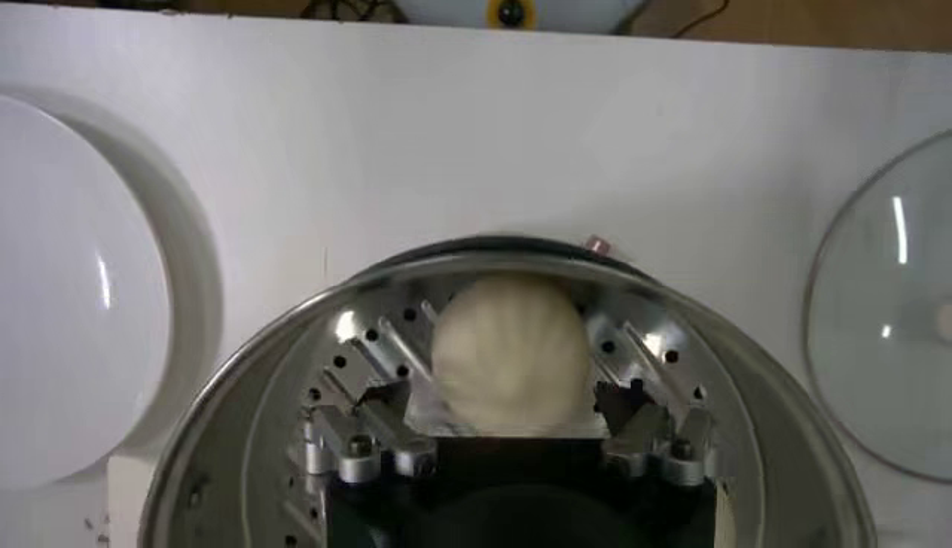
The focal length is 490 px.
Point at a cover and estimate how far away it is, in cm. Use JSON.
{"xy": [894, 328], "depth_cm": 38.7}
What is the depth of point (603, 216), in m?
0.39
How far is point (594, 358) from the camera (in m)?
0.25
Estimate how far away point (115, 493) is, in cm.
21.7
